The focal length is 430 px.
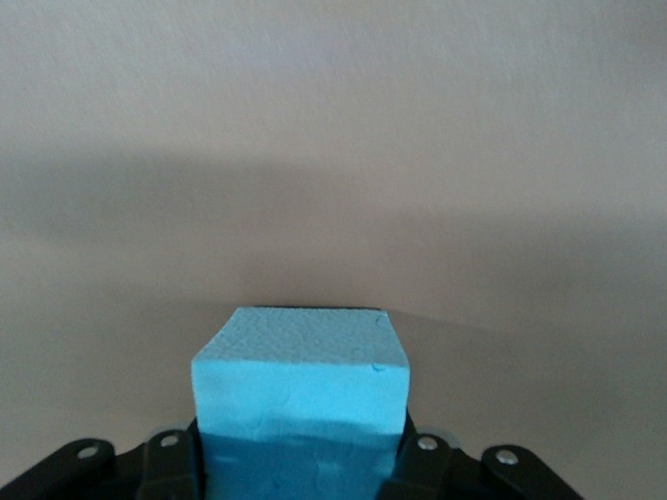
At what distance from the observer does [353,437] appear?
0.115 m

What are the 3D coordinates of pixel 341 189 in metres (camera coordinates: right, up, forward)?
(0.003, 0.022, 0.157)

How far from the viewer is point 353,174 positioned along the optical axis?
155mm

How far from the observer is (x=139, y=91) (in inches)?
5.96

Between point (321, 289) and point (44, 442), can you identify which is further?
point (44, 442)

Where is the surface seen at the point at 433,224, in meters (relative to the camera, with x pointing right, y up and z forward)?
(0.037, 0.010, 0.159)

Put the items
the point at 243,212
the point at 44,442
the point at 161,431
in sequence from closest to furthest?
the point at 161,431 < the point at 243,212 < the point at 44,442

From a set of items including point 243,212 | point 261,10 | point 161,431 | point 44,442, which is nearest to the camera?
point 161,431

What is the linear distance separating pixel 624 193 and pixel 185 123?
0.159m

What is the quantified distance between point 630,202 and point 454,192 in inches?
2.48

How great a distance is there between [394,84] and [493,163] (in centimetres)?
4.5

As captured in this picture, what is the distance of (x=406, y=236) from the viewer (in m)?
0.161

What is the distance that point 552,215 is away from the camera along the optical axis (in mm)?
155

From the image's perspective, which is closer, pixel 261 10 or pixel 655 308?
pixel 261 10

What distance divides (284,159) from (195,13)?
0.055 metres

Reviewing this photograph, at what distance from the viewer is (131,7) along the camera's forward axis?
0.470ft

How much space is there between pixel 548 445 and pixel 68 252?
0.218m

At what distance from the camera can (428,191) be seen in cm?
15.5

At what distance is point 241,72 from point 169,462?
0.122m

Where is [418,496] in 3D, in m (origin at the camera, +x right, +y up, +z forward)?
(0.017, -0.050, 0.086)

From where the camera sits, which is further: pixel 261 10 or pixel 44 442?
pixel 44 442

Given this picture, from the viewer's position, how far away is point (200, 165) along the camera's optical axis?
0.518ft

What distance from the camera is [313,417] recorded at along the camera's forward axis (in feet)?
0.373
